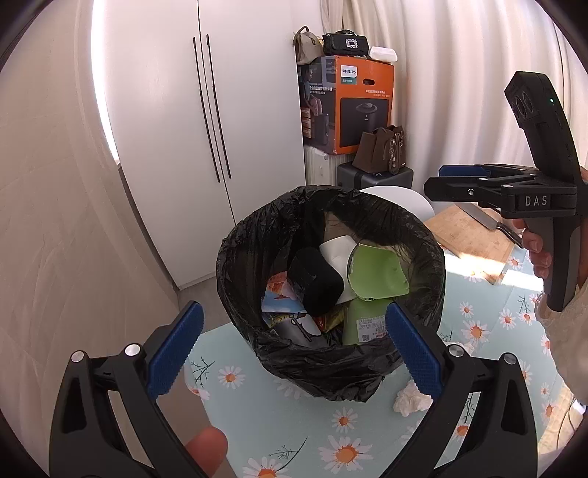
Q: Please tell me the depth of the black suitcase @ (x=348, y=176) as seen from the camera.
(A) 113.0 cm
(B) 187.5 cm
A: A
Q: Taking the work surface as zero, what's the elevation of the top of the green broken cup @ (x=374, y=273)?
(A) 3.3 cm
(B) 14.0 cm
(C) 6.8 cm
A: B
